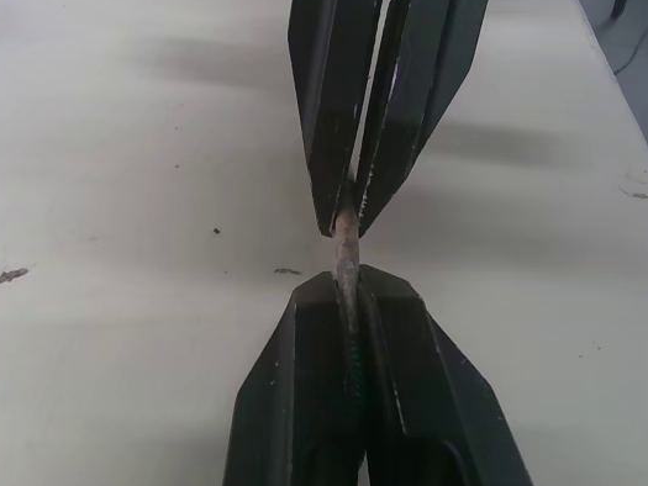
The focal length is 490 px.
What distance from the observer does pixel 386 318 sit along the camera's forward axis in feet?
0.242

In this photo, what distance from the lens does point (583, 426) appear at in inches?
3.82

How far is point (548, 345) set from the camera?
0.106m

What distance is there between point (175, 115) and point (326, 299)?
0.269 feet

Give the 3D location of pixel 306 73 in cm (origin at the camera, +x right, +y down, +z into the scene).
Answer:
(-0.3, -3.2, 9.0)

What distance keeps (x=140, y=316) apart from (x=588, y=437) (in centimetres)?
9.3

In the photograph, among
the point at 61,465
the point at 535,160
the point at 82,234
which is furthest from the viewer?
the point at 535,160

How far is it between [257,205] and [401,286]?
0.161 feet

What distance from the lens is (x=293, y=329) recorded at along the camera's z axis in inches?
2.87

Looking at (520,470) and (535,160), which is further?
(535,160)

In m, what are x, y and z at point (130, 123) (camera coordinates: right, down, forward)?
(-0.054, -0.033, 0.132)

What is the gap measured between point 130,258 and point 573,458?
10.0cm

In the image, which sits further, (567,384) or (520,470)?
(567,384)

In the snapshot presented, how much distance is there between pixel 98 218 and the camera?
11.3 centimetres

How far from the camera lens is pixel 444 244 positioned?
117 mm

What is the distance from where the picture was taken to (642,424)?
0.322ft

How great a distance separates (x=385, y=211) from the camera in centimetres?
12.0

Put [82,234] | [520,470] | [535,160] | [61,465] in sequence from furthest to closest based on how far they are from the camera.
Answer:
[535,160] → [82,234] → [61,465] → [520,470]

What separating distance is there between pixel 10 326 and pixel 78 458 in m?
0.033

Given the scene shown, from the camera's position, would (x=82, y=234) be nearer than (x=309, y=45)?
No

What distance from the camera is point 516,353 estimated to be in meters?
0.104

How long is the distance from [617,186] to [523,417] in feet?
0.244

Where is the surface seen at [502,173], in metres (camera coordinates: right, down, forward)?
(0.048, -0.019, 0.133)
